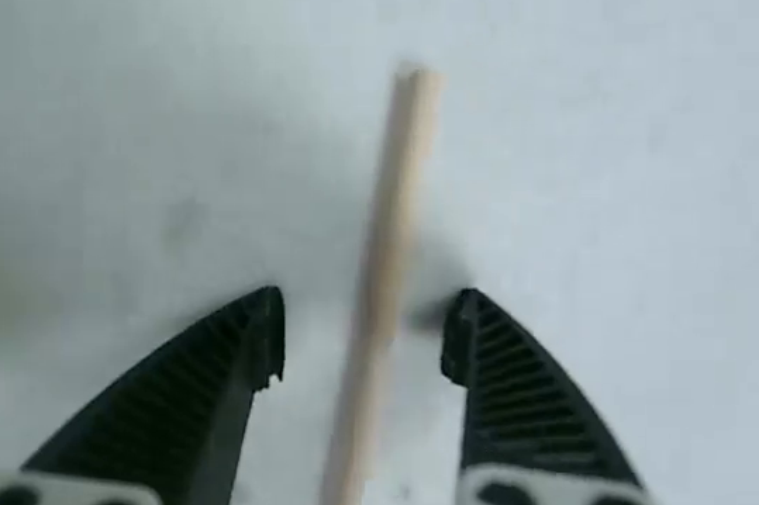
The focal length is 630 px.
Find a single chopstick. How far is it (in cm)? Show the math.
Pixel: (400, 176)
Edges: (358, 300), (401, 308)
Size in pixels = √((401 - 358)² + (308 - 300)²) = 44 px
True size ≈ 1.0 cm
Depth = focal length × true size / size in pixels = 630 × 1.0 / 44 = 14.3 cm
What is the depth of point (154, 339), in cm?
14.2
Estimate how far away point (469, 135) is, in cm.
13.6
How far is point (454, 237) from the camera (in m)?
0.141
